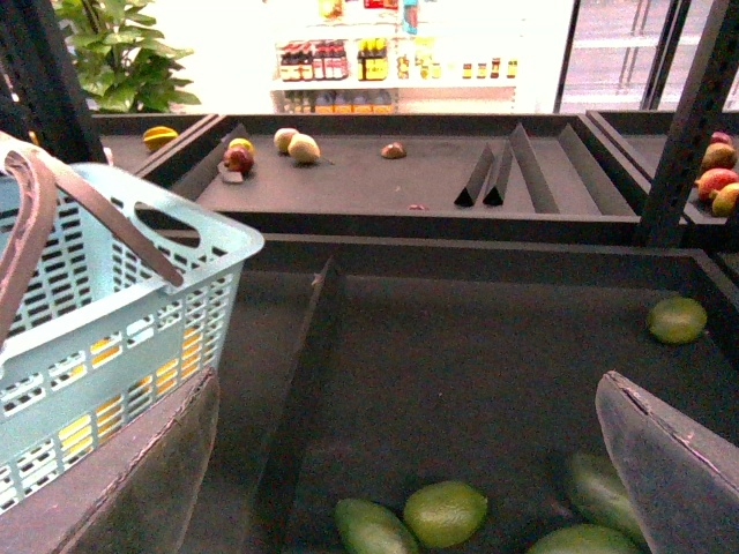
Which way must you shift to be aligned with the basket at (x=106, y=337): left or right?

Left for the basket at (x=106, y=337).

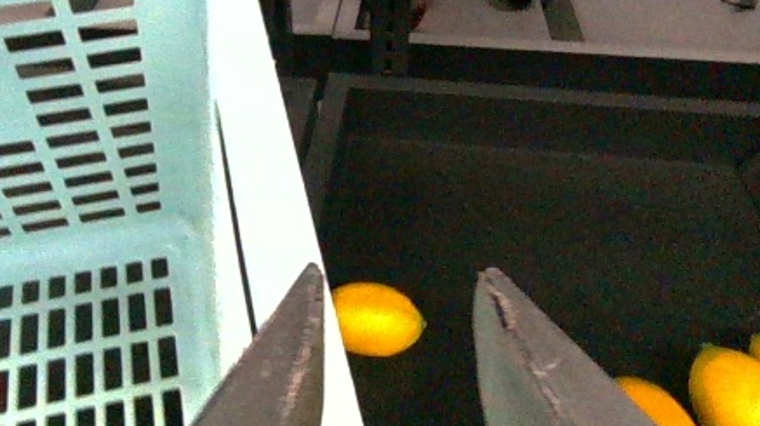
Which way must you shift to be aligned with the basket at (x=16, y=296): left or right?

Left for the basket at (x=16, y=296).

